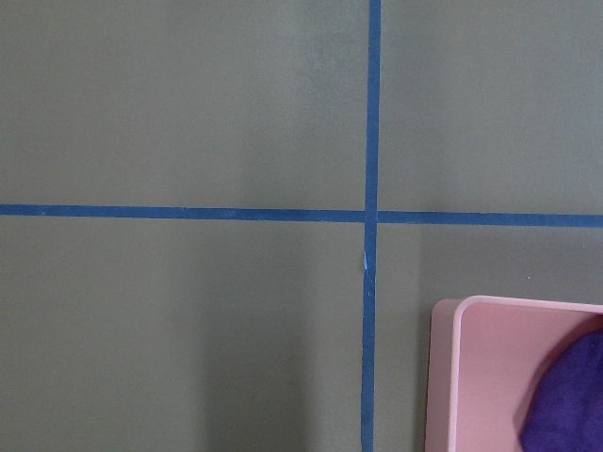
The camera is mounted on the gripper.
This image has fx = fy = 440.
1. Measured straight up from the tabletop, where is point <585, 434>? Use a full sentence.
Point <585, 434> is 34 millimeters above the tabletop.
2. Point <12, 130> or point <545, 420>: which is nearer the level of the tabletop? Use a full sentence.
Of point <12, 130> and point <545, 420>, point <12, 130> is lower.
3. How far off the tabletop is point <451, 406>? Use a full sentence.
Measured up from the tabletop, point <451, 406> is at 99 millimeters.
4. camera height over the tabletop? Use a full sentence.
The camera is 368 millimeters above the tabletop.
